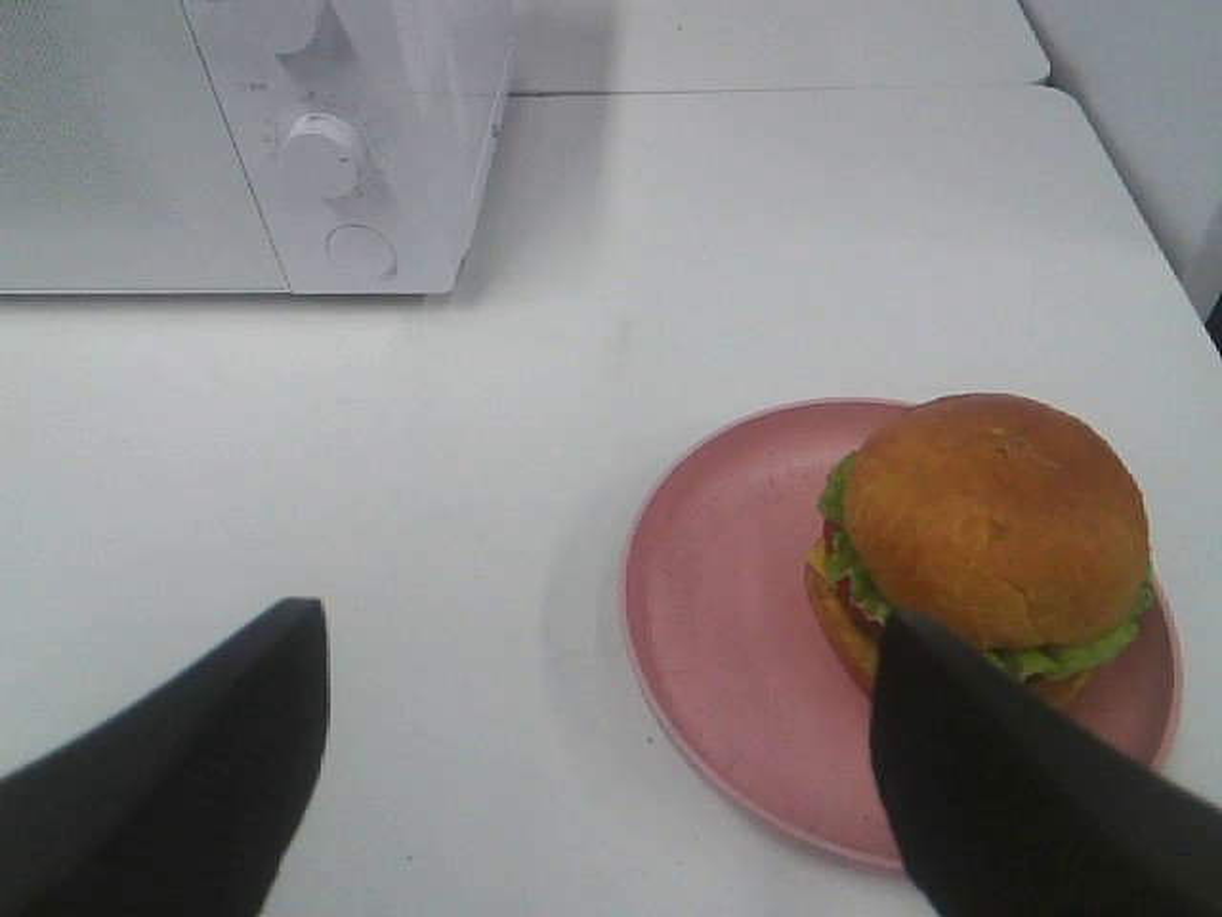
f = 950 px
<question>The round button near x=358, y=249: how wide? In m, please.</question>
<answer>0.035 m</answer>
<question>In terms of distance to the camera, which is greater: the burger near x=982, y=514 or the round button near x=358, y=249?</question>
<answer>the round button</answer>
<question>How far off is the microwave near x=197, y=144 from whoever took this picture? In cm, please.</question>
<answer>46.1 cm</answer>
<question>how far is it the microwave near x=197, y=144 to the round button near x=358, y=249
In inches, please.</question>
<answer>3.5 in</answer>
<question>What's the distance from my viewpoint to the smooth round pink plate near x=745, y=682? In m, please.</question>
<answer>0.369 m</answer>
